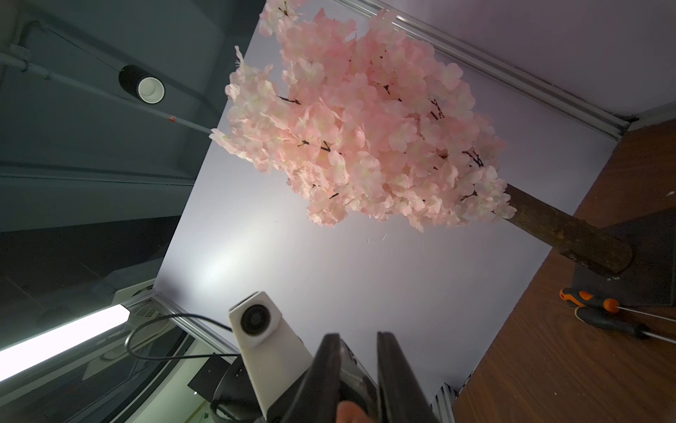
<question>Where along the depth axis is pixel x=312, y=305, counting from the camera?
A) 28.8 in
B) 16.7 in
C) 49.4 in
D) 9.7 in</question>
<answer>A</answer>
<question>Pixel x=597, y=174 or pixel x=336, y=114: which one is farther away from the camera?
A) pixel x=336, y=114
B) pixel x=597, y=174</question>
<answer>B</answer>
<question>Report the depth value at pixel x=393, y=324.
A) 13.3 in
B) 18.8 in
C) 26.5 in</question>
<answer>C</answer>
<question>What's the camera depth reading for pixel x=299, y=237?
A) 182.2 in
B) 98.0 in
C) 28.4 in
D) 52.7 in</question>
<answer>C</answer>
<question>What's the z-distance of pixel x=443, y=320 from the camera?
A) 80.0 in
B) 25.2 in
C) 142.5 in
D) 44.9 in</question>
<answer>B</answer>
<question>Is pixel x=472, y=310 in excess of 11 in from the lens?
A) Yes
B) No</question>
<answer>A</answer>
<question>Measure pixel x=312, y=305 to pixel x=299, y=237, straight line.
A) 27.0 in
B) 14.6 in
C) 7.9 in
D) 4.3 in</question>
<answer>C</answer>
